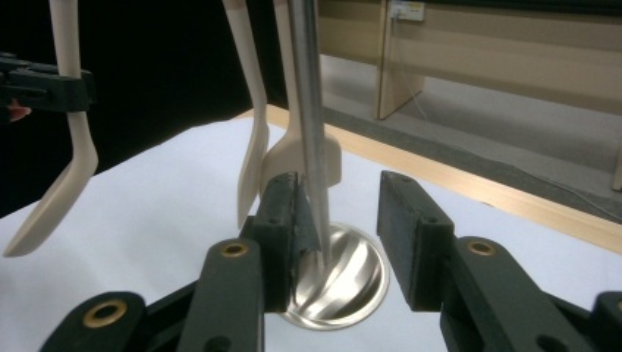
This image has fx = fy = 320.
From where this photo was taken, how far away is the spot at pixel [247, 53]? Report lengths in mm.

Approx. 222mm

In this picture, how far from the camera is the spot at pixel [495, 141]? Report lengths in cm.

Approx. 167.7cm

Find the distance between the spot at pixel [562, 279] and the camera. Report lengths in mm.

Approx. 341mm

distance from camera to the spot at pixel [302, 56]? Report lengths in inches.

Approx. 8.5in

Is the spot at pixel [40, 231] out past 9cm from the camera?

Yes

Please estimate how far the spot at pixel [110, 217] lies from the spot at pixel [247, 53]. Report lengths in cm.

Approx. 37.1cm

